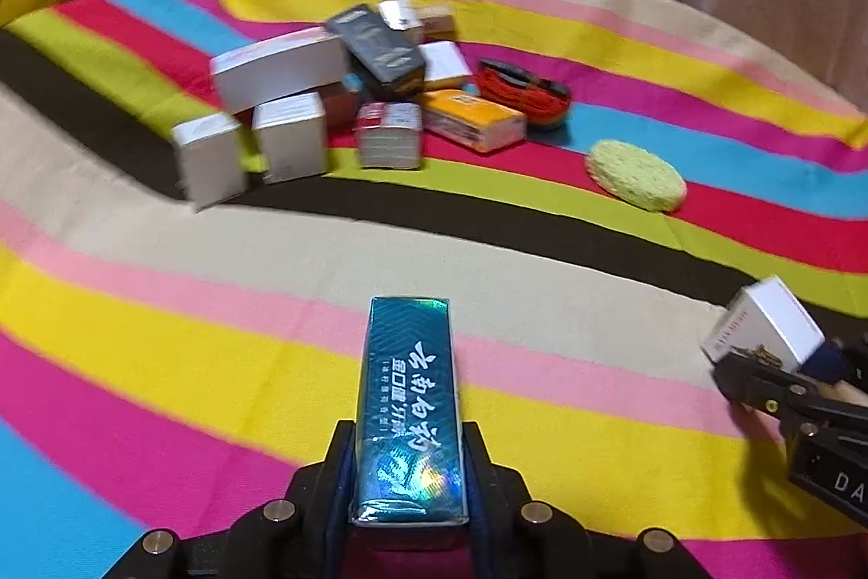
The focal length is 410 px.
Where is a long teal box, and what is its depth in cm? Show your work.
Location: (410, 398)
Opposite edges: (358, 412), (459, 412)
Span in pixels = 459 - 358 = 101 px
Real span ~ 2.7 cm
Depth = focal length * real span / span in pixels = 410 * 2.7 / 101 = 11.0 cm
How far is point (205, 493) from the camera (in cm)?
10.1
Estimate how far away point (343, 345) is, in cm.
13.9
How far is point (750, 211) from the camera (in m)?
0.218
